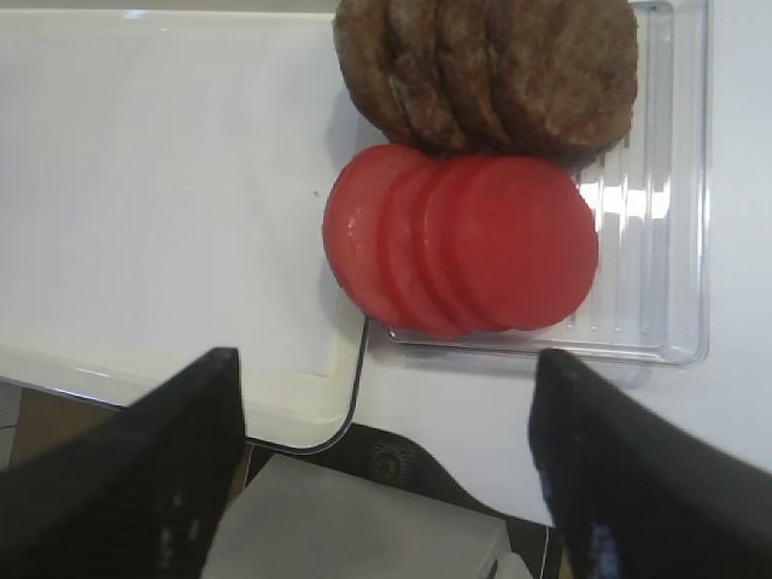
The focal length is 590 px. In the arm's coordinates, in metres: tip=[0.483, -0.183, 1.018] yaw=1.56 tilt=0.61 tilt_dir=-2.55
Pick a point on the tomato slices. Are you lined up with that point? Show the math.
Tomato slices: at (465, 241)
Spot straight below the gripper: (522, 360)
Error right in the picture: about -0.014 m
Error up in the picture: about 0.051 m
Picture right, in the arm's axes = (cos(yaw), sin(yaw)) = (cos(1.56), sin(1.56)) = (0.011, 1.000)
Picture up, in the arm's axes = (-sin(yaw), cos(yaw)) = (-1.000, 0.011)
Move = error right * picture right + error up * picture up = -0.014 * (0.011, 1.000) + 0.051 * (-1.000, 0.011) = (-0.051, -0.013) m
New position = tip + move = (0.483, -0.183) + (-0.051, -0.013) = (0.432, -0.196) m
Length of the move = sqrt((-0.051)^2 + (-0.013)^2) = 0.053 m
Lined up (within 0.02 m)? 0.053 >= 0.02, so no
